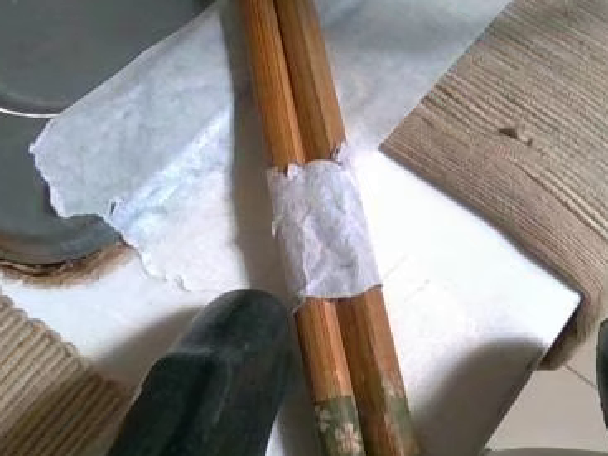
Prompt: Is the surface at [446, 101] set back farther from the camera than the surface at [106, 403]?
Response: Yes

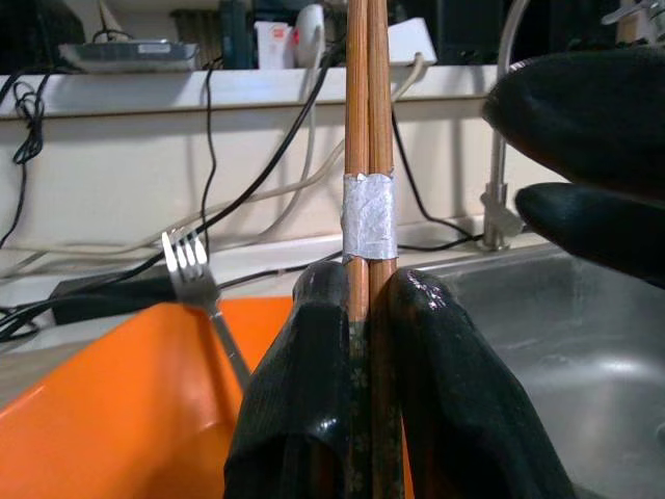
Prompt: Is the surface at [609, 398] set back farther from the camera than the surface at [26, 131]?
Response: Yes

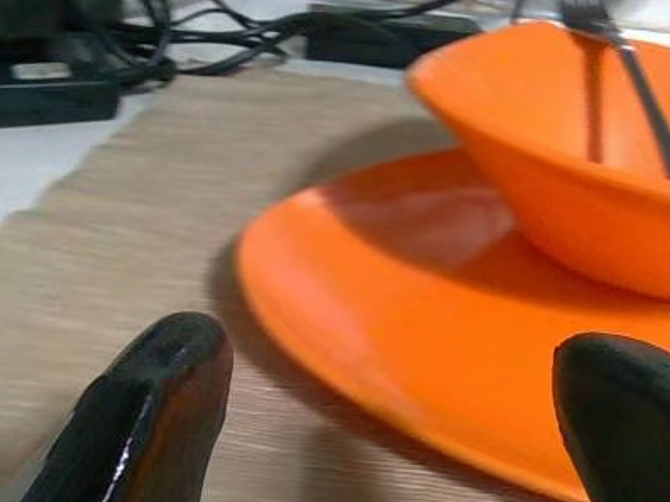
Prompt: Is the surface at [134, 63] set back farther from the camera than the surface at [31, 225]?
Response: Yes

